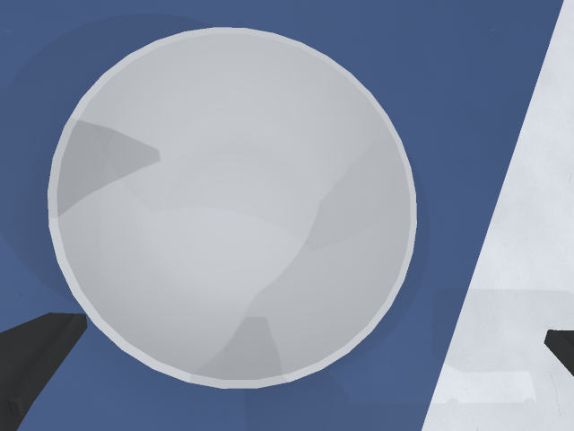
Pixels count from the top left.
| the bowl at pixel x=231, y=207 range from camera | 201mm |
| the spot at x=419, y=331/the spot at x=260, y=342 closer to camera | the spot at x=260, y=342 |
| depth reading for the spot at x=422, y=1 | 256mm |
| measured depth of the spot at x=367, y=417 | 201mm |
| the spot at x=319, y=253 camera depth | 205mm |
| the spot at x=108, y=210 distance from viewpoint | 177mm |
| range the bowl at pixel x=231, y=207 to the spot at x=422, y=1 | 172mm |
